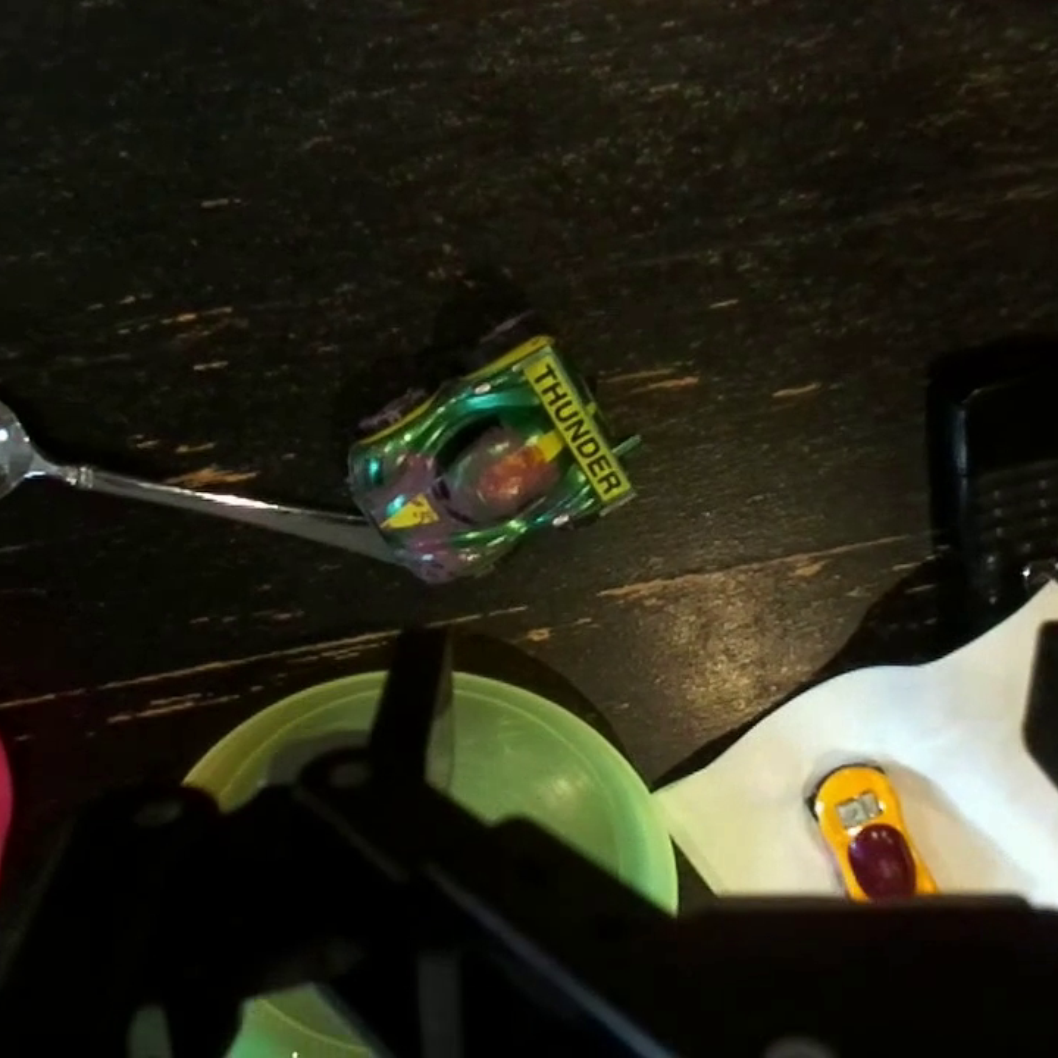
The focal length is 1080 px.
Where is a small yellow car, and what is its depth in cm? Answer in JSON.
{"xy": [853, 798], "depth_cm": 38.2}
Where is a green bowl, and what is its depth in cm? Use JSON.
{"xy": [540, 769], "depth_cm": 38.3}
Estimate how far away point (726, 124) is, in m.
0.332
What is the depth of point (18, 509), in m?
0.346
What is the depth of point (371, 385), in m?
0.345
